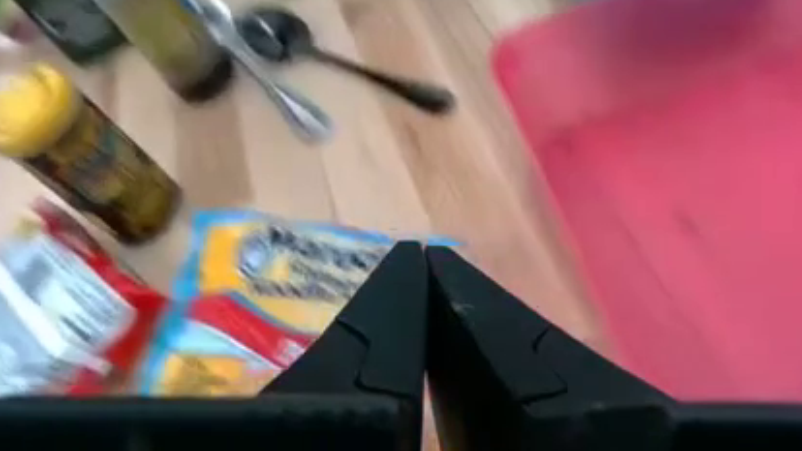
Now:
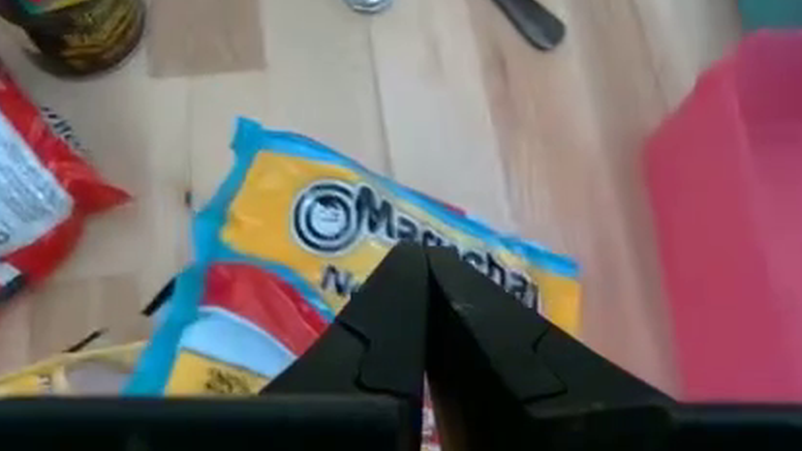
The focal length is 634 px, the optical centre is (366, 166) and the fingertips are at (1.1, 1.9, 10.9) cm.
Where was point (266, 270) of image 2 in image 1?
[222, 295]
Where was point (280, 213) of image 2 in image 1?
[226, 260]
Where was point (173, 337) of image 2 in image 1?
[164, 344]
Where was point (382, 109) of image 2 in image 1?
[333, 195]
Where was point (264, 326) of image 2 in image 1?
[221, 329]
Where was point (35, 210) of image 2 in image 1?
[111, 317]
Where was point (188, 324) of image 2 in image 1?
[176, 338]
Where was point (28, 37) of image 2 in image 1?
[104, 222]
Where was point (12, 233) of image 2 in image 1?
[100, 335]
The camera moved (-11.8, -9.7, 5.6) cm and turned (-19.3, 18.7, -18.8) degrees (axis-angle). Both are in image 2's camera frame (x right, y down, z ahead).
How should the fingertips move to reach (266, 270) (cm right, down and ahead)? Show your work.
In image 1: (222, 295)
Lens distortion: small
Corrected for the turn = (222, 295) rotated by (19.3, -18.7, 18.8) degrees = (-24, -16)
Parallax in x = -24 − 266 = -290 px
Pixels from centre = -24 − 366 = -390 px
Depth = (focal length × move right − pixels from centre × move ahead) / parallax = (634 × (-11.8) − (-390) × 5.6) / (-290) = (-7481.2 − (-2184)) / (-290) = -5297.2 / (-290) = 18.3 cm
Right of the camera = (x − centre x) × depth / focal length = (266 − 366) × 18.3 / 634 = -2.9 cm
Down from the camera = (y − centre y) × depth / focal length = (270 − 166) × 18.3 / 634 = 3.0 cm
Offset = (right, down, depth) − fingertips = (-2.9, 3.0, 18.3) − (1.1, 1.9, 10.9) = (-4.0, 1.1, 7.4) cm
Between the fingers? no
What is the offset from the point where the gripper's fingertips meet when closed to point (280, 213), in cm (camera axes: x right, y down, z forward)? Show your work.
In image 1: (226, 260)
Lens distortion: small
Corrected for the turn = (226, 260) rotated by (19.3, -18.7, 18.8) degrees = (-11, -54)
Parallax in x = -11 − 280 = -291 px
Pixels from centre = -11 − 366 = -377 px
Depth = (focal length × move right − pixels from centre × move ahead) / parallax = (634 × (-11.8) − (-377) × 5.6) / (-291) = (-7481.2 − (-2111.2)) / (-291) = -5370 / (-291) = 18.5 cm
Right of the camera = (x − centre x) × depth / focal length = (280 − 366) × 18.5 / 634 = -2.5 cm
Down from the camera = (y − centre y) × depth / focal length = (213 − 166) × 18.5 / 634 = 1.4 cm
Offset = (right, down, depth) − fingertips = (-2.5, 1.4, 18.5) − (1.1, 1.9, 10.9) = (-3.6, -0.5, 7.6) cm
Between the fingers? no
